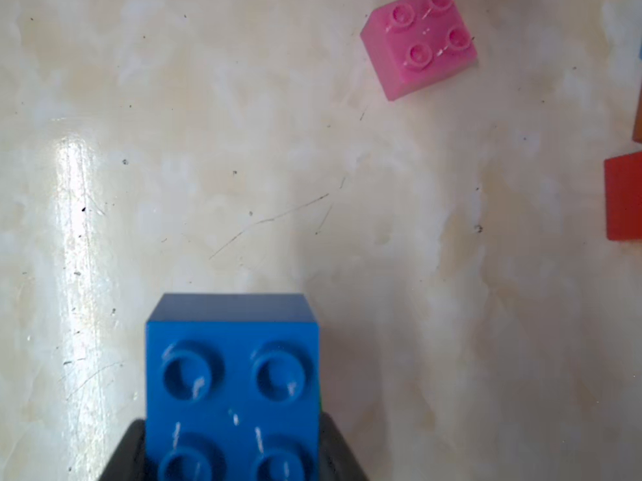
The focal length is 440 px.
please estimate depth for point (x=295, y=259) That's 18.6 cm.
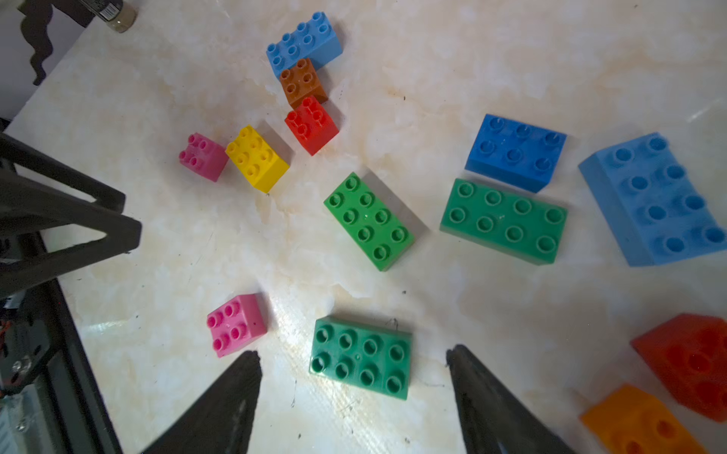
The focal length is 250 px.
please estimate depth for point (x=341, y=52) That's 24.5 cm.
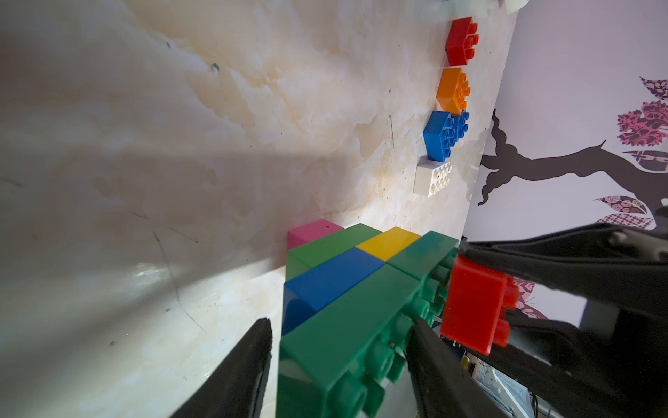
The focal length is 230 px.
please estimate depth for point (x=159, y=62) That's 7.6 cm.
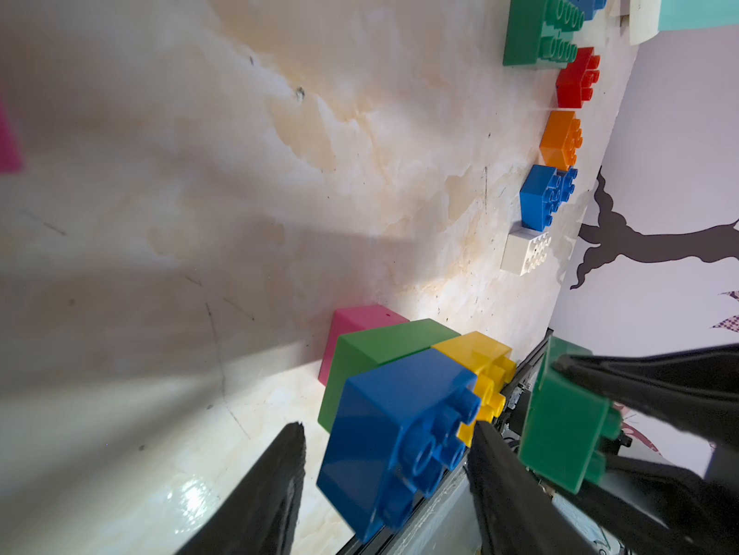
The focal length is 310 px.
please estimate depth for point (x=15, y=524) That's 7.2 cm.
